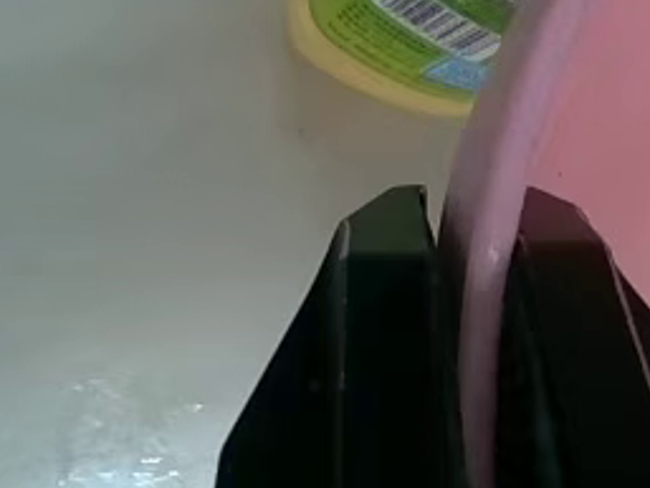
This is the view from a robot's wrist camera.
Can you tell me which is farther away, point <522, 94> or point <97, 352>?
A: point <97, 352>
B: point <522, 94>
A
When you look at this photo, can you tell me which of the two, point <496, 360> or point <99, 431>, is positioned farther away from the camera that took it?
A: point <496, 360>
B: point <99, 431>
B
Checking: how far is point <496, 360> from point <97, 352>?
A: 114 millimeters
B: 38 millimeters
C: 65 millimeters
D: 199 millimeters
D
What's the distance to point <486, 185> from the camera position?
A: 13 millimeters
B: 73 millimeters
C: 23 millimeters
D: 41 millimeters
B
